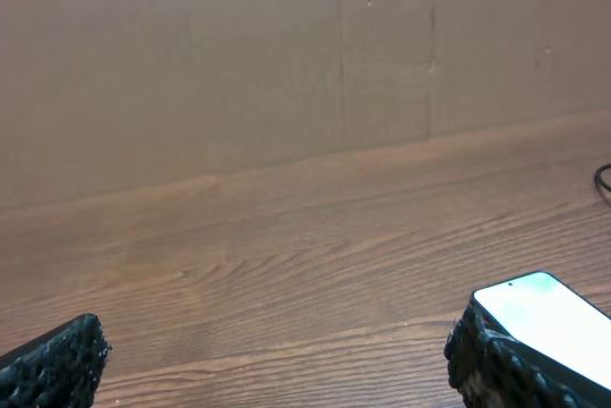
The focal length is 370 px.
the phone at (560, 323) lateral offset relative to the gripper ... right by 21cm
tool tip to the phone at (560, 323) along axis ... 13cm
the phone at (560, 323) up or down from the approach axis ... down
